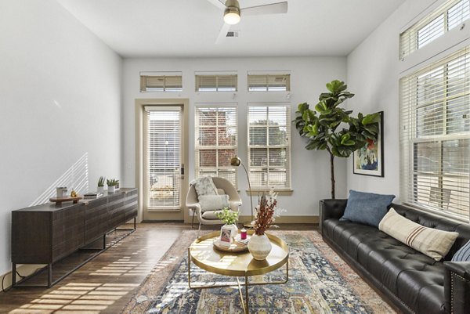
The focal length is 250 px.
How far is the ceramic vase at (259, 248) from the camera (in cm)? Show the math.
Opposite edges: (260, 234), (259, 260)
True size ≈ 22.2 cm
Size in the image = √((260 − 259)² + (260 − 234)²) = 26 px
Distance = focal length × true size / size in the image = 250 × 22.2 / 26 = 213.5 cm
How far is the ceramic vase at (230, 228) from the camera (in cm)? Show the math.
Opposite edges: (221, 228), (238, 228)
True size ≈ 16.9 cm
Size in the image = 238 − 221 = 17 px
Distance = focal length × true size / size in the image = 250 × 16.9 / 17 = 248.5 cm
